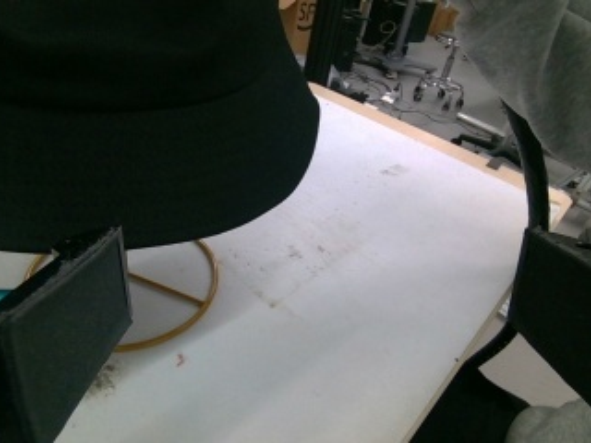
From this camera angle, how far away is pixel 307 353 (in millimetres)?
313

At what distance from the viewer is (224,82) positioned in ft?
0.67

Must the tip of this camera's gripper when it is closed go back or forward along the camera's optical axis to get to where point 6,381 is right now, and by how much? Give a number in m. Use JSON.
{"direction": "back", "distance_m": 0.063}

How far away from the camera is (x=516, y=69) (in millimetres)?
308

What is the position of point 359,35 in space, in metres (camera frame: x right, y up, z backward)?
(0.542, 1.589, -3.434)

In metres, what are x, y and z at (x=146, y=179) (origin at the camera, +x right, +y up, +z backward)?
(-0.068, 0.019, -0.180)

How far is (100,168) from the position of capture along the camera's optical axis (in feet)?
0.56

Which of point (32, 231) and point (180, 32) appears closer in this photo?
point (32, 231)

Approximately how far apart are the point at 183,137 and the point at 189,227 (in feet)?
0.15

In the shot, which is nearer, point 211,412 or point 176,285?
point 211,412

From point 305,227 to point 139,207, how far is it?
28.7 cm

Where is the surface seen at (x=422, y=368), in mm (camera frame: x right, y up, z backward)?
(101, -117, -323)

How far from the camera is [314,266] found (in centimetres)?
40.1

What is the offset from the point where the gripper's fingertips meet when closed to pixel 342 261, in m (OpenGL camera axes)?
(0.043, -0.035, -0.304)

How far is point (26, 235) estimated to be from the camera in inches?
6.21

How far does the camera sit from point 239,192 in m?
0.20

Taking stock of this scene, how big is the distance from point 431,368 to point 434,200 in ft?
0.97

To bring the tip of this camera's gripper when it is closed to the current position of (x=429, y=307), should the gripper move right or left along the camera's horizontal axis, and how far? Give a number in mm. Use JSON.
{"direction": "right", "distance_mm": 121}

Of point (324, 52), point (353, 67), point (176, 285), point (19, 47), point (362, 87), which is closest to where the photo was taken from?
point (19, 47)

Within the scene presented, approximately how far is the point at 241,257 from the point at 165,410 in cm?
16.5

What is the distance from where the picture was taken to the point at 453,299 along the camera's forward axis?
1.311ft

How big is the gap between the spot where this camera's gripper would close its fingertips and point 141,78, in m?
0.12

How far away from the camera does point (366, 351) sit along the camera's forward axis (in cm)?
32.6

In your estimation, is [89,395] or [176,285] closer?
[89,395]

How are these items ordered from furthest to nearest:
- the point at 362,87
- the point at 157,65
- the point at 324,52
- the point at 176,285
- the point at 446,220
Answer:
the point at 362,87 → the point at 324,52 → the point at 446,220 → the point at 176,285 → the point at 157,65

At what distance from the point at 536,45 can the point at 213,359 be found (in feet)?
1.07

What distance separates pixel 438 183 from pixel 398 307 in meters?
0.30
